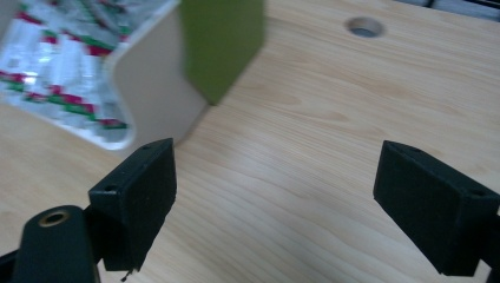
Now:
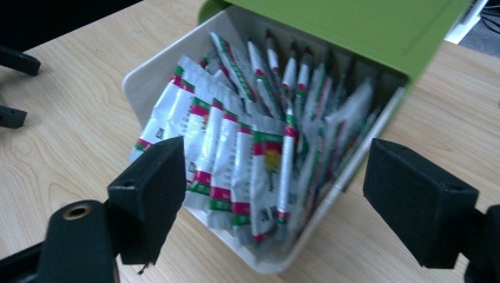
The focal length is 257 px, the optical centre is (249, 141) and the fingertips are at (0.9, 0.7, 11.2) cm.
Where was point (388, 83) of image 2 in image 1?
out of view
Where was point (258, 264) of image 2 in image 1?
[109, 143]
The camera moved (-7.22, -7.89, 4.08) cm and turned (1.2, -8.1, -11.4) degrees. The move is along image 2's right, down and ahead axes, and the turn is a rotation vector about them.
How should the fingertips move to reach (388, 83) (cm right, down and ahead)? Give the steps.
In image 1: out of view, so can't triangulate
Depth by eye ≈ 15.5 cm
Right of the camera = (x − centre x) × depth ÷ focal length = (388 − 249) × 15.5 ÷ 257 = 8.4 cm
Down from the camera = (y − centre y) × depth ÷ focal length = (83 − 141) × 15.5 ÷ 257 = -3.5 cm
From the fingertips = (right, down, depth) − fingertips = (8.4, -3.5, 15.5) − (0.9, 0.7, 11.2) = (7.5, -4.2, 4.3) cm
Between the fingers? no
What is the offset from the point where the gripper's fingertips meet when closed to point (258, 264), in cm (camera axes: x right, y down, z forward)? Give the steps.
In image 1: (109, 143)
Lens distortion: small
Without the rotation = (109, 143) rotated by (-1.2, 8.1, 11.4) degrees = (155, 126)
Shift in y = 126 − 264 = -138 px
Pixels from centre = 126 − 141 = -15 px
Depth = (focal length × move down − pixels from centre × move ahead) ÷ shift = (257 × (-7.89) − (-15) × 4.08) ÷ (-138) = (-2027.73 − (-61.2)) ÷ (-138) = -1966.53 ÷ (-138) = 14.3 cm
Right of the camera = (x − centre x) × depth ÷ focal length = (258 − 249) × 14.3 ÷ 257 = 0.5 cm
Down from the camera = (y − centre y) × depth ÷ focal length = (264 − 141) × 14.3 ÷ 257 = 6.8 cm
From the fingertips = (right, down, depth) − fingertips = (0.5, 6.8, 14.3) − (0.9, 0.7, 11.2) = (-0.4, 6.1, 3.1) cm
Between the fingers? no
